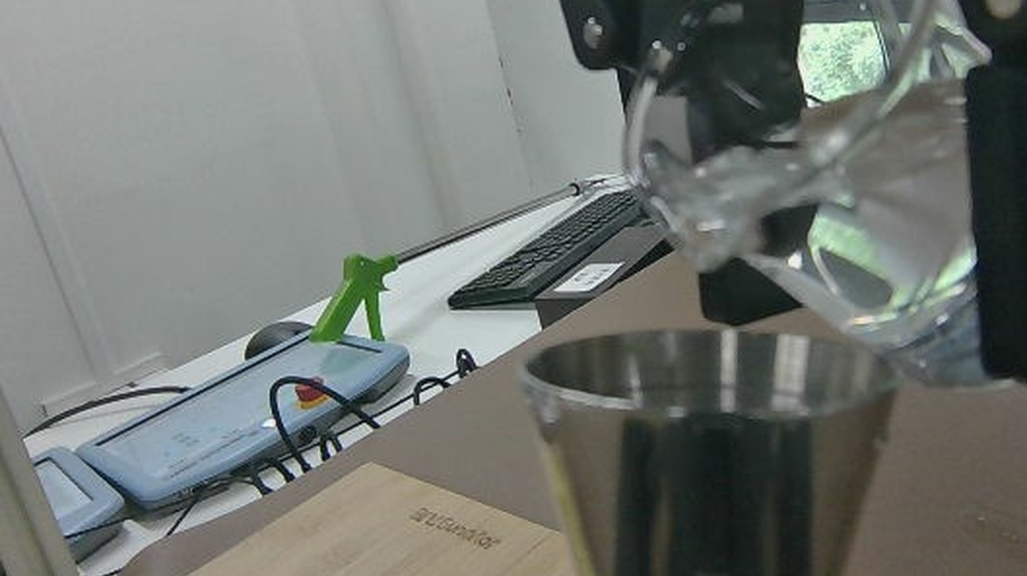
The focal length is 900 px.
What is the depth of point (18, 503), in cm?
47.4
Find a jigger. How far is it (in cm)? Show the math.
Location: (709, 456)
Opposite edges: (554, 494), (862, 494)
Size in the image = 862 - 554 = 308 px
Physical size ~ 3.7 cm
Depth = focal length * physical size / size in the image = 900 * 3.7 / 308 = 10.8 cm
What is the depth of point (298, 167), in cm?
273.5
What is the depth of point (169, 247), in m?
2.45
